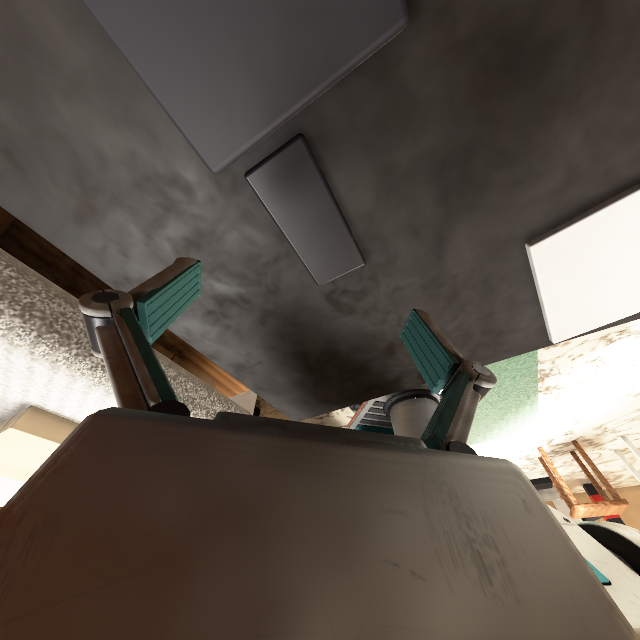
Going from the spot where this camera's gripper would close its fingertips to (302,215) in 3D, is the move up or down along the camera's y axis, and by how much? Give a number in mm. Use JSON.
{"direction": "up", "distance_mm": 83}

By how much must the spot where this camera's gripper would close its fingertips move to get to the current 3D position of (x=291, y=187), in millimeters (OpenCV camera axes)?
(-17, -101, 40)

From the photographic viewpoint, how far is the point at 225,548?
3.4cm

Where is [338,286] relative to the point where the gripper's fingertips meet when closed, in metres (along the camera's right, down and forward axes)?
(0.029, -0.026, 0.116)

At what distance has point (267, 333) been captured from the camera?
337 millimetres

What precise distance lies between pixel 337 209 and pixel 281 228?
0.06 metres

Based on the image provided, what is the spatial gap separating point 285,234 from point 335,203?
0.06m

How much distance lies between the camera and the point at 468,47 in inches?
6.48

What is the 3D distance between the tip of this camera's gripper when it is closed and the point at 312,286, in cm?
11.8

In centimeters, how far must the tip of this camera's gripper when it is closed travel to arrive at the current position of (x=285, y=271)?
11.5

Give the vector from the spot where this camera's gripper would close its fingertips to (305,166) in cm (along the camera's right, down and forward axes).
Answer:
(-0.5, -11.2, 3.0)

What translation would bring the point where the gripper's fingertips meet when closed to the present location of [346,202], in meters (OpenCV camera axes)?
(0.031, -0.095, 0.056)

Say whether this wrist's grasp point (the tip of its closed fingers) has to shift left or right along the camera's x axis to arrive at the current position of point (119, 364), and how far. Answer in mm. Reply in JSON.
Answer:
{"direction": "left", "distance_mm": 60}

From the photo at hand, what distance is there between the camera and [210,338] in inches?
13.49

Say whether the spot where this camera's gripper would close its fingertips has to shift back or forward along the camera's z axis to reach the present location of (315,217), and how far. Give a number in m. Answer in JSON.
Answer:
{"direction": "forward", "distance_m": 0.057}

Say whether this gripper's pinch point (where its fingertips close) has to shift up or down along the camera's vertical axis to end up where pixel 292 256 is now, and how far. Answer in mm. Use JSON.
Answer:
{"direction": "up", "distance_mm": 54}

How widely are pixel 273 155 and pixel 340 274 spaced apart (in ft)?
0.41

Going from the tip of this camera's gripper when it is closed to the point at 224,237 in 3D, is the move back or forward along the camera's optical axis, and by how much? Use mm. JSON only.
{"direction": "forward", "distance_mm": 77}

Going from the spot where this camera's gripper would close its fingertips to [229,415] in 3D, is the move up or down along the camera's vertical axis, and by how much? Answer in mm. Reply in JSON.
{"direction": "down", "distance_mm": 36}

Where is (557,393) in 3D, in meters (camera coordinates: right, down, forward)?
(1.732, 0.536, 1.801)
